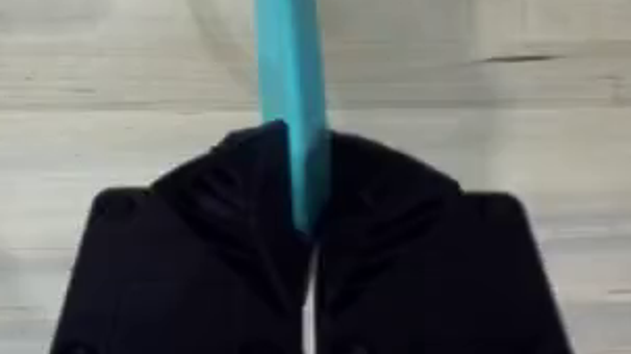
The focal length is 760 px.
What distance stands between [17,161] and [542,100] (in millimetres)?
347

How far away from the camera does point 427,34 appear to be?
1.601 ft

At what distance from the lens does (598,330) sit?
57.7 cm

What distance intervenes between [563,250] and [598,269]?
0.03 meters

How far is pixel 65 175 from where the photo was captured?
49.5 cm

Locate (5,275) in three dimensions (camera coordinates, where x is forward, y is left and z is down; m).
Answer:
(0.514, 0.207, 0.065)

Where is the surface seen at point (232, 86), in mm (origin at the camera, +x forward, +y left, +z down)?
(487, 54, -59)

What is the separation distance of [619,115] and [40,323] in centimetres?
41.9

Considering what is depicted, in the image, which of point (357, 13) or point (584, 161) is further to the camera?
point (584, 161)

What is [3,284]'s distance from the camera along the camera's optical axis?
1.694ft

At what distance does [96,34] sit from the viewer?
0.47 metres

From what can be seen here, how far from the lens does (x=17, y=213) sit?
0.50m

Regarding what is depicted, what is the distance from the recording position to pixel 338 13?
47.8cm

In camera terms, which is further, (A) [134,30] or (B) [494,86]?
(B) [494,86]

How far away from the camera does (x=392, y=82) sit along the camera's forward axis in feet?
1.63

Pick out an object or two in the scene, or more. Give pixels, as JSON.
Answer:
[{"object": "bright turquoise-blue round plastic plate", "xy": [288, 42]}]

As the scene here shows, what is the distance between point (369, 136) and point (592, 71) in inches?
6.11
